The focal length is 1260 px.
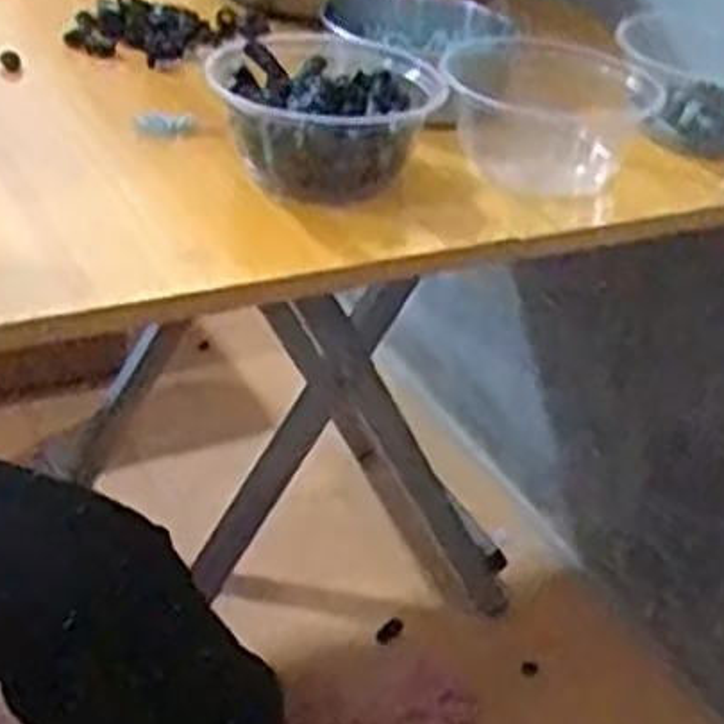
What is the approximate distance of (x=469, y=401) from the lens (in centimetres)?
152.3

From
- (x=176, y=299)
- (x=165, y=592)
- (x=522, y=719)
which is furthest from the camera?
(x=522, y=719)

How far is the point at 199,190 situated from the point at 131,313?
0.634ft

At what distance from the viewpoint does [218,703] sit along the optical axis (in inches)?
35.00

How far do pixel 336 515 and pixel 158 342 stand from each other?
0.853 feet

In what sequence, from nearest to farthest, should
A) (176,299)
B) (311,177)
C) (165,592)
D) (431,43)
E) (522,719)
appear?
(176,299) < (311,177) < (165,592) < (431,43) < (522,719)

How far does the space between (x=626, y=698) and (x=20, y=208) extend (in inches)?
28.45

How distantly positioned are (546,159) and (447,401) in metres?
0.767

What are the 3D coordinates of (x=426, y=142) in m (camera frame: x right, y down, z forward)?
(0.041, -0.138, 0.792)

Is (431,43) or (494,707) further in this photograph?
(494,707)

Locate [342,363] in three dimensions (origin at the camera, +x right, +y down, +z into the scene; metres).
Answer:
(-0.015, 0.001, 0.980)

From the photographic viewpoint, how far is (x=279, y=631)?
1.096m

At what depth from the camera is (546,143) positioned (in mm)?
813

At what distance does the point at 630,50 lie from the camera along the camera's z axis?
85.1 centimetres

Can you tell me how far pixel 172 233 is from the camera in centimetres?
75.3

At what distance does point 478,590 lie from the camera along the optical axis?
3.940ft

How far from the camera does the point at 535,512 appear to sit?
4.228ft

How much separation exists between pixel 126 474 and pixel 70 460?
105mm

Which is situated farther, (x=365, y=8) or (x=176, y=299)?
(x=365, y=8)

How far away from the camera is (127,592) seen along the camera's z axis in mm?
824

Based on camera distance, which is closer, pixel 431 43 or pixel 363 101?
pixel 363 101

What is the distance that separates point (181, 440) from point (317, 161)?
28.52 inches

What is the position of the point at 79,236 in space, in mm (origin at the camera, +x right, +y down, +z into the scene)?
(-155, -69, 708)
